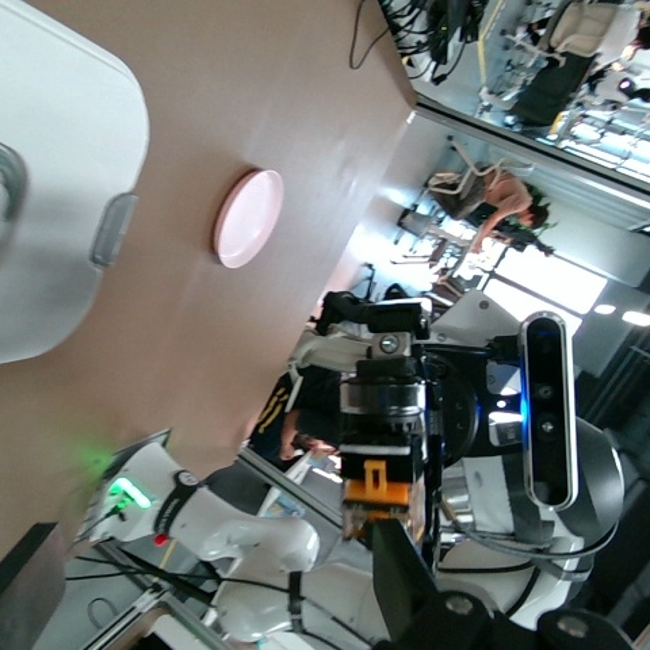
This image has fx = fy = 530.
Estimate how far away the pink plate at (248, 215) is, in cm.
89.5
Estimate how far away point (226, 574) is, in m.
0.918
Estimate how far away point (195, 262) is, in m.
0.864
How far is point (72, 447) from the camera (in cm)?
83.3
